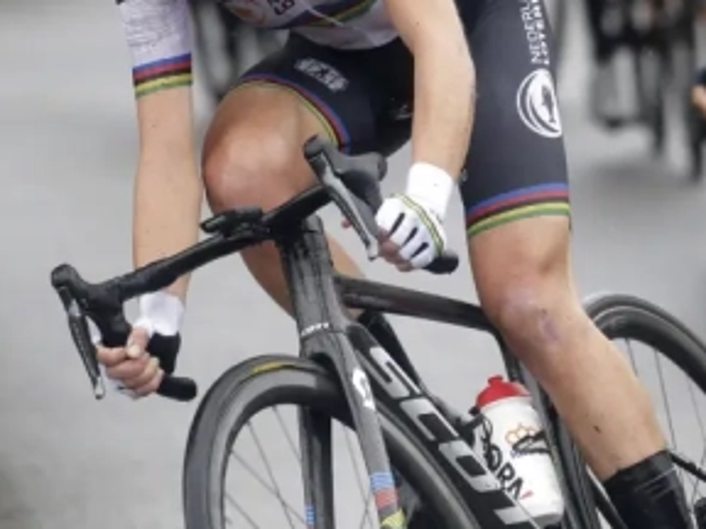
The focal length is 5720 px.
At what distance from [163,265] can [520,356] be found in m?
1.09

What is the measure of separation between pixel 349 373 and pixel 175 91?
0.94m

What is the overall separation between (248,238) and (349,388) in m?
0.30

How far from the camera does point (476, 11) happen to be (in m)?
10.4

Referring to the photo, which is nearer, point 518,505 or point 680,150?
point 518,505

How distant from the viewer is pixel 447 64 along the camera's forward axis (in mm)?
9312

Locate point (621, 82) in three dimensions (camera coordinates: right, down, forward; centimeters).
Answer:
(116, -79, 2468)

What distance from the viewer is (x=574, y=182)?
73.2 feet

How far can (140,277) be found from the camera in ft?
29.5

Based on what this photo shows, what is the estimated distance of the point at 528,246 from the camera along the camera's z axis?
9794mm

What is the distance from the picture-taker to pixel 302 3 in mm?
10003

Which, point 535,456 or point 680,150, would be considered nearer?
point 535,456

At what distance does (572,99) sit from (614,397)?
15.8 meters

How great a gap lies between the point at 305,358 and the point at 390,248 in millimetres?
498

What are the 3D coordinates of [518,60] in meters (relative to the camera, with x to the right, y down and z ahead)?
(0.30, -0.37, 10.25)

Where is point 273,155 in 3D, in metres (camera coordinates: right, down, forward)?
(-0.13, -0.18, 9.68)

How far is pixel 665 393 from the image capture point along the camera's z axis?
10.6 meters

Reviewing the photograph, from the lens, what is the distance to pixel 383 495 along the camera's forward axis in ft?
29.6

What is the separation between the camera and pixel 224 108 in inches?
393

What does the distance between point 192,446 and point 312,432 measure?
1.95ft
